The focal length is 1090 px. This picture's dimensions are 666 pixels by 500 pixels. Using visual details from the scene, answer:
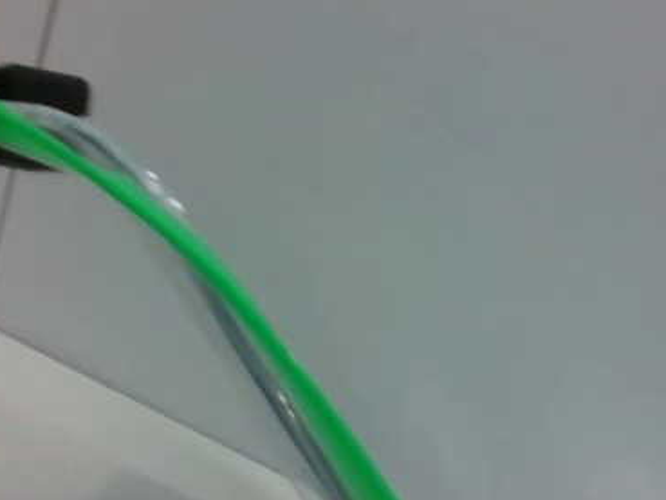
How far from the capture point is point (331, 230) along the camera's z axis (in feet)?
1.577

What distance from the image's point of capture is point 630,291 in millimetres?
426

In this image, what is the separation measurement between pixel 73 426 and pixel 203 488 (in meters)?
0.069

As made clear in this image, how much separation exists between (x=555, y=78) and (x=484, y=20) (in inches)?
1.50

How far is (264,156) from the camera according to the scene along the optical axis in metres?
0.494

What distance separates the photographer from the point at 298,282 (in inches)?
19.19

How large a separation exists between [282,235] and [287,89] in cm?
6.5

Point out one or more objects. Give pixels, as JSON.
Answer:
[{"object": "zipper", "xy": [284, 363]}]

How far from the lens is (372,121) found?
47.1 centimetres

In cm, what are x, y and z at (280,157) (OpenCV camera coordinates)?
(-2.4, -4.1, 49.1)

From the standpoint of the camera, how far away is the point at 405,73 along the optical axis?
46.5cm

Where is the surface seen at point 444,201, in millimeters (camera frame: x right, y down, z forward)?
(46, -20, 457)

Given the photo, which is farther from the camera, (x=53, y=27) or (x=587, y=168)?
(x=53, y=27)

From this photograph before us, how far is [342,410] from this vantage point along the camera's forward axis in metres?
0.480

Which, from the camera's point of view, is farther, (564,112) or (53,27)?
(53,27)

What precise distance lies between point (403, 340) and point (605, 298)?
0.282 feet

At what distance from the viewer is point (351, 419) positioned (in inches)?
18.81
